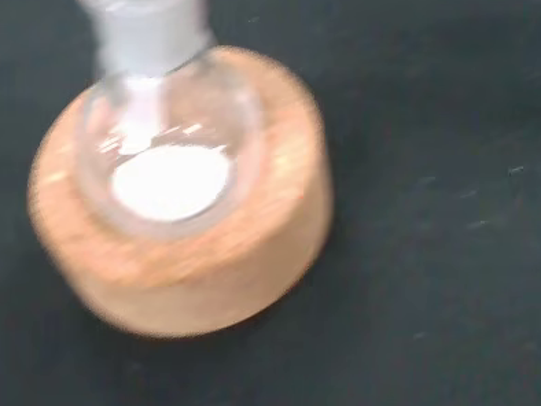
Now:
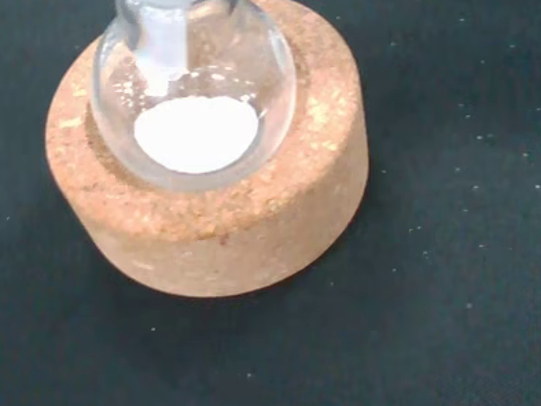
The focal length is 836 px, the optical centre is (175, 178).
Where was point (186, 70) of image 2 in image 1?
[161, 128]
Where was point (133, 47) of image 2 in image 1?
[113, 110]
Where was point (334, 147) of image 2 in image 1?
[296, 193]
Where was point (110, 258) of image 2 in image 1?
[91, 304]
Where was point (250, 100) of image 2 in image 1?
[221, 150]
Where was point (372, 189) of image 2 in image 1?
[333, 231]
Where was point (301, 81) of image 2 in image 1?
[266, 134]
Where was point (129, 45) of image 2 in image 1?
[110, 109]
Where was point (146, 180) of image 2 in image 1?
[125, 229]
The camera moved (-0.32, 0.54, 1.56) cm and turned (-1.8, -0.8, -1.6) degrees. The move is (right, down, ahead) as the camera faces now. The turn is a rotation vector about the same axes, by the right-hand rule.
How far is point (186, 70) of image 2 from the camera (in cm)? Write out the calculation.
Same point in image 1: (161, 128)
Lens distortion: small
Corrected for the turn = (161, 128) rotated by (1.8, 0.8, 1.6) degrees = (174, 101)
Parallax in y = 101 - 70 = 31 px
Pixels from centre = 101 - 178 = -77 px
Depth = (focal length * move down - pixels from centre * move ahead) / parallax = (836 * 0.54 - (-77) * 1.56) / 31 = (451.44 - (-120.12)) / 31 = 571.56 / 31 = 18.4 cm
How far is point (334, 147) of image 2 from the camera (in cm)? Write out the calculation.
Same point in image 1: (296, 193)
Lens distortion: small
Corrected for the turn = (296, 193) rotated by (1.8, 0.8, 1.6) degrees = (308, 170)
Parallax in x = 308 - 334 = -26 px
Pixels from centre = 308 - 175 = 133 px
Depth = (focal length * move right - pixels from centre * move ahead) / parallax = (836 * (-0.32) - 133 * 1.56) / (-26) = (-267.52 - 207.48) / (-26) = -475 / (-26) = 18.3 cm
